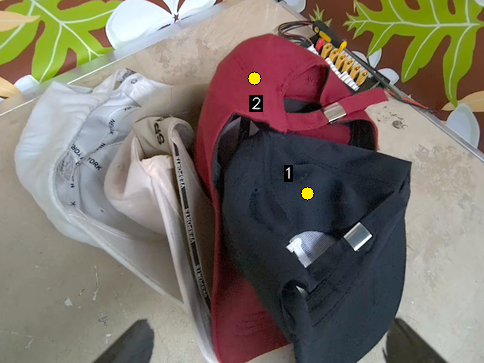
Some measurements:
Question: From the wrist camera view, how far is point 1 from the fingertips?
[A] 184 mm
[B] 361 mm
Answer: A

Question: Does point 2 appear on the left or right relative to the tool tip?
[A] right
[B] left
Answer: B

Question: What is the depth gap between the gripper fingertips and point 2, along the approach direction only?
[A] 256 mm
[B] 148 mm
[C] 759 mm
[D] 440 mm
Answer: B

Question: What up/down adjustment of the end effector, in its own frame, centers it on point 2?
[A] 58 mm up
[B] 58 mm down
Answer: A

